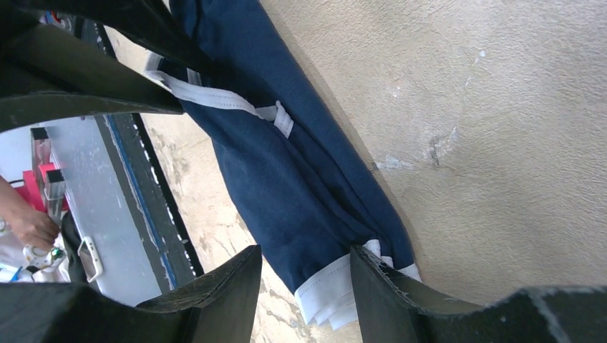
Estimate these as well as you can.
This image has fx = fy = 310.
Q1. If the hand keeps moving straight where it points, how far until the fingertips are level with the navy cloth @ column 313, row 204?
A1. 0.5 inches

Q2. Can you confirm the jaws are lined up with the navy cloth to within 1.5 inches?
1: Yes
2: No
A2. 1: Yes

